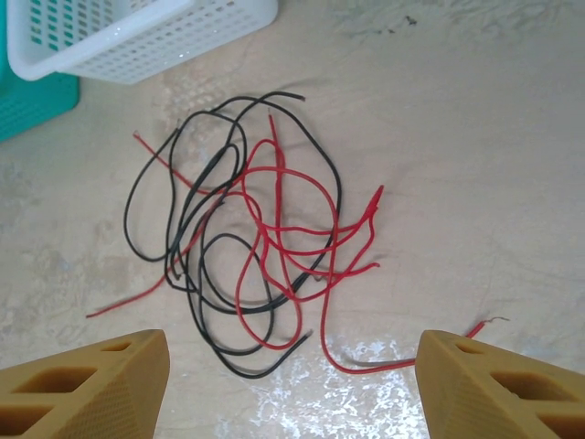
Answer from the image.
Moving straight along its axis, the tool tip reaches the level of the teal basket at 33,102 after 33.9 centimeters.
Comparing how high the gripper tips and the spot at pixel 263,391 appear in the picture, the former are higher.
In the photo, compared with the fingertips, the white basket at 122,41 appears higher.
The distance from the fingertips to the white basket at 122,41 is 28.0 centimeters.
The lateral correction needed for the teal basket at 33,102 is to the left.
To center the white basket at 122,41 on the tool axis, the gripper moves 13.3 centimeters left and 7.0 centimeters up.
